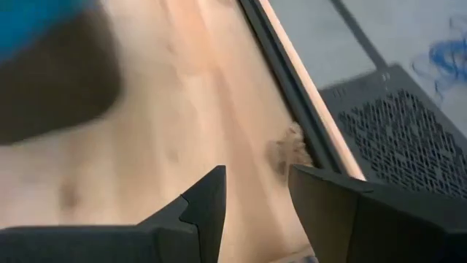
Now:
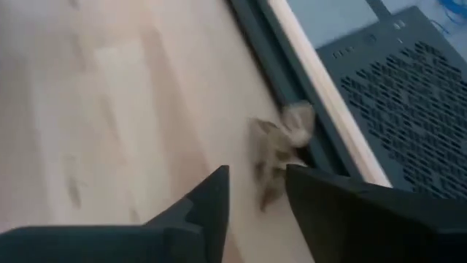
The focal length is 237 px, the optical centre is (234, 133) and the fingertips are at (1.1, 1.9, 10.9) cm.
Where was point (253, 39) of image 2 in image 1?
[280, 78]
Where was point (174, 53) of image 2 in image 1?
[231, 83]
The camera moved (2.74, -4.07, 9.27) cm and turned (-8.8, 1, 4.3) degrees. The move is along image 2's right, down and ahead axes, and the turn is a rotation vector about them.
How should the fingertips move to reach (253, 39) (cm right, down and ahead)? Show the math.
Same point in image 1: (280, 78)
Lens distortion: small
Corrected for the turn = (280, 78) rotated by (8.8, -1, -4.3) degrees = (272, 35)
Disparity in x = 272 - 253 = 19 px
Pixels from centre = 272 - 234 = 38 px
Depth = (focal length × move right - pixels from centre × move ahead) / disparity = (237 × 2.74 - 38 × 9.27) / 19 = (649.38 - 352.26) / 19 = 297.12 / 19 = 15.6 cm
Right of the camera = (x - centre x) × depth / focal length = (253 - 234) × 15.6 / 237 = 1.3 cm
Down from the camera = (y - centre y) × depth / focal length = (39 - 133) × 15.6 / 237 = -6.2 cm
Offset = (right, down, depth) - fingertips = (1.3, -6.2, 15.6) - (1.1, 1.9, 10.9) = (0.2, -8.1, 4.7) cm
Would the fingertips close on that exact spot? no
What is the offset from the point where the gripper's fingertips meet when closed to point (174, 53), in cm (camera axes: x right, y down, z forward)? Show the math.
Same point in image 1: (231, 83)
Lens distortion: small
Corrected for the turn = (231, 83) rotated by (8.8, -1, -4.3) degrees = (221, 44)
Disparity in x = 221 - 174 = 47 px
Pixels from centre = 221 - 234 = -13 px
Depth = (focal length × move right - pixels from centre × move ahead) / disparity = (237 × 2.74 - (-13) × 9.27) / 47 = (649.38 - (-120.51)) / 47 = 769.89 / 47 = 16.4 cm
Right of the camera = (x - centre x) × depth / focal length = (174 - 234) × 16.4 / 237 = -4.2 cm
Down from the camera = (y - centre y) × depth / focal length = (53 - 133) × 16.4 / 237 = -5.5 cm
Offset = (right, down, depth) - fingertips = (-4.2, -5.5, 16.4) - (1.1, 1.9, 10.9) = (-5.3, -7.4, 5.5) cm
Would the fingertips close on that exact spot? no
